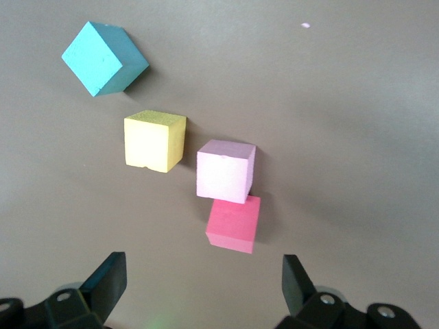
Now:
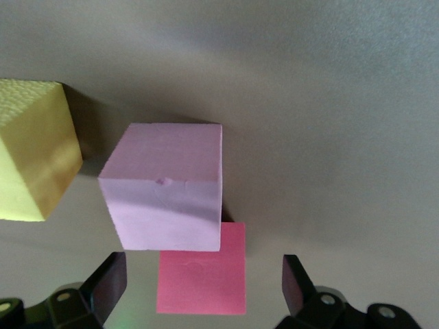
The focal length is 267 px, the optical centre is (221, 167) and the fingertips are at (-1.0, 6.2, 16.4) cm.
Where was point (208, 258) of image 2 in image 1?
[237, 211]
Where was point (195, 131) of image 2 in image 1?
[242, 145]
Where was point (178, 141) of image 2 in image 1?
[233, 147]
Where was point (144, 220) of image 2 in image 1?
[211, 178]
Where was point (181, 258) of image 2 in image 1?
[223, 209]
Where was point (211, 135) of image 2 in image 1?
[249, 147]
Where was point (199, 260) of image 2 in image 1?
[233, 211]
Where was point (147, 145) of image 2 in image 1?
[218, 146]
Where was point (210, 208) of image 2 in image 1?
[242, 174]
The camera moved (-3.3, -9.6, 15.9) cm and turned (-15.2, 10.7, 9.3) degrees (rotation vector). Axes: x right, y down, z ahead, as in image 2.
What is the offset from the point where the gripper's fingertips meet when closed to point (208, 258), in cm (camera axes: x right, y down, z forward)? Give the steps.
In image 1: (237, 211)
Lens distortion: small
Without the rotation = (237, 211) rotated by (15.2, -10.7, -9.3) degrees = (188, 141)
Disparity in y = 141 - 258 = -117 px
Pixels from centre = 141 - 167 = -26 px
Depth = (focal length * move down - pixels from centre * move ahead) / disparity = (267 * (-9.6) - (-26) * 15.9) / (-117) = (-2563.2 - (-413.4)) / (-117) = -2149.8 / (-117) = 18.4 cm
Right of the camera = (x - centre x) * depth / focal length = (208 - 221) * 18.4 / 267 = -0.9 cm
Down from the camera = (y - centre y) * depth / focal length = (258 - 167) * 18.4 / 267 = 6.3 cm
Offset = (right, down, depth) - fingertips = (-0.9, 6.3, 18.4) - (-1.0, 6.2, 16.4) = (0.1, 0.1, 2.0) cm
Would closing now pinch that exact spot? no
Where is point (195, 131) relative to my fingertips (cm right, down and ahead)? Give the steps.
In image 1: (242, 145)
Lens distortion: small
Without the rotation = (242, 145) rotated by (15.2, -10.7, -9.3) degrees = (182, 71)
Disparity in y = 71 - 131 = -60 px
Pixels from centre = 71 - 167 = -96 px
Depth = (focal length * move down - pixels from centre * move ahead) / disparity = (267 * (-9.6) - (-96) * 15.9) / (-60) = (-2563.2 - (-1526.4)) / (-60) = -1036.8 / (-60) = 17.3 cm
Right of the camera = (x - centre x) * depth / focal length = (195 - 221) * 17.3 / 267 = -1.7 cm
Down from the camera = (y - centre y) * depth / focal length = (131 - 167) * 17.3 / 267 = -2.3 cm
Offset = (right, down, depth) - fingertips = (-1.7, -2.3, 17.3) - (-1.0, 6.2, 16.4) = (-0.7, -8.5, 0.9) cm
Would closing now pinch that exact spot? no
